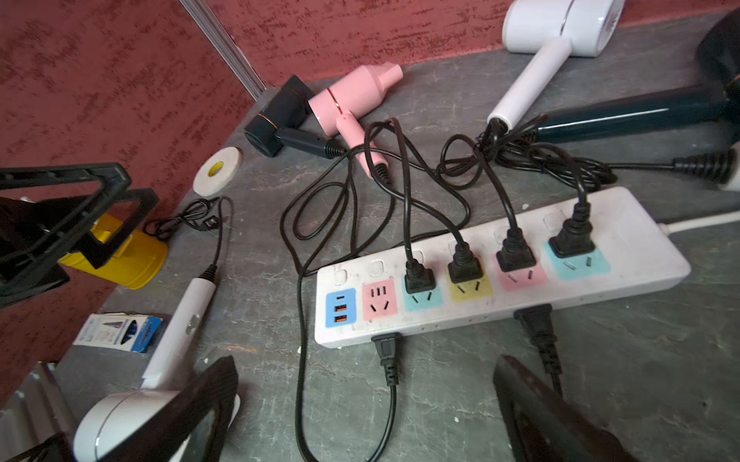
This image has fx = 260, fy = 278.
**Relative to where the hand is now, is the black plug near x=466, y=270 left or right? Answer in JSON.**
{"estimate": "right"}

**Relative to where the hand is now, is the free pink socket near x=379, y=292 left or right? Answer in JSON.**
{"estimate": "right"}

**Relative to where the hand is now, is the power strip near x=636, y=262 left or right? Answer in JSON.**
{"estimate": "right"}

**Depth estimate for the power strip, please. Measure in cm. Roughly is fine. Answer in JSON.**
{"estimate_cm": 19}

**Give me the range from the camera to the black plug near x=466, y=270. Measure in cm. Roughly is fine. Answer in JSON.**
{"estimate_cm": 22}

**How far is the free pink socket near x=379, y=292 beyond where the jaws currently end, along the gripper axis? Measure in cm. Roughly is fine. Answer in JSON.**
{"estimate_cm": 14}

